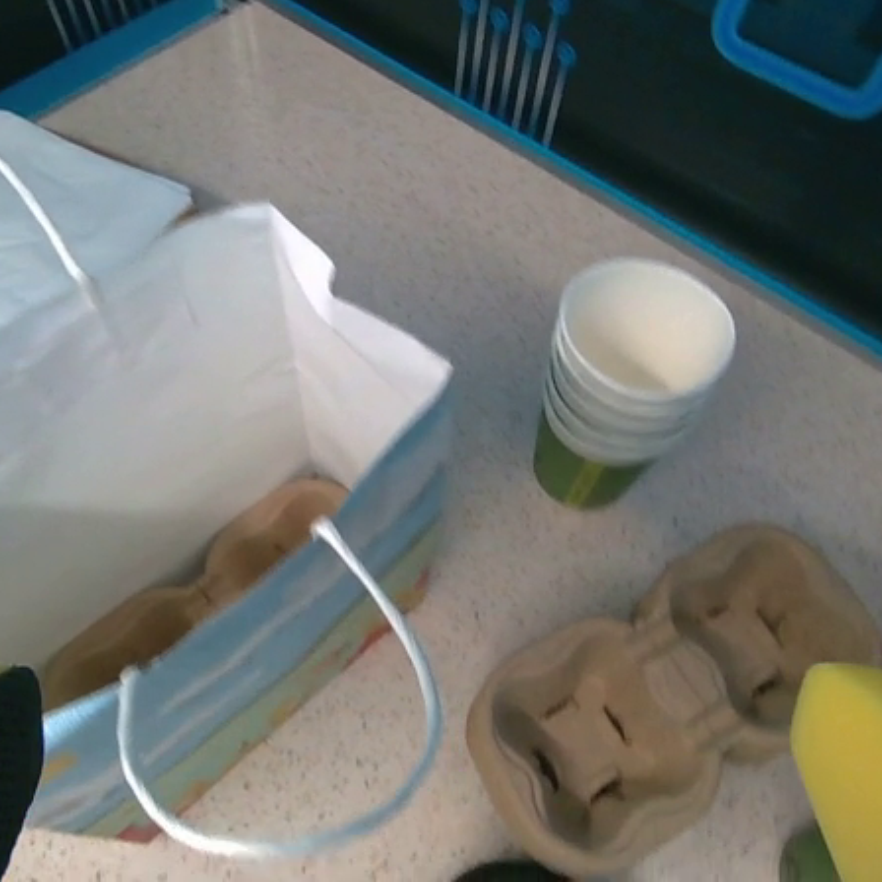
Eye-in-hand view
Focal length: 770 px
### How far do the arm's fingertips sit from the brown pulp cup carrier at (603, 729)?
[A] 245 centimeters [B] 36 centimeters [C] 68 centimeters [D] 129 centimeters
[B]

